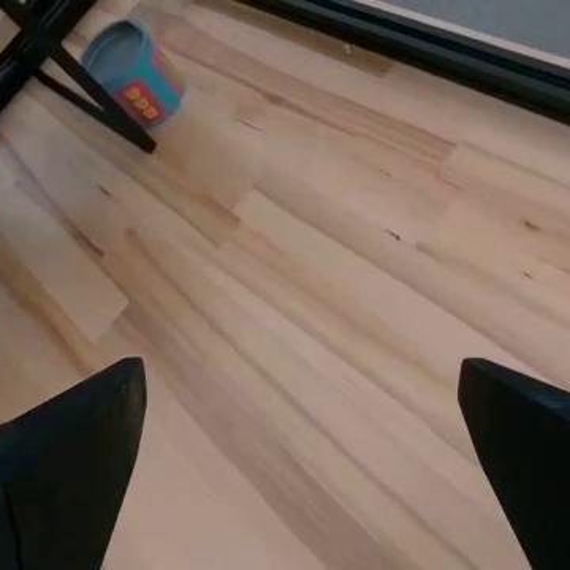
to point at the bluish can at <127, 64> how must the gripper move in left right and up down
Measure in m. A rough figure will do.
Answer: 0.11m to the left, 0.08m up
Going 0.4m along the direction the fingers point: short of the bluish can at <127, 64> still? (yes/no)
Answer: No
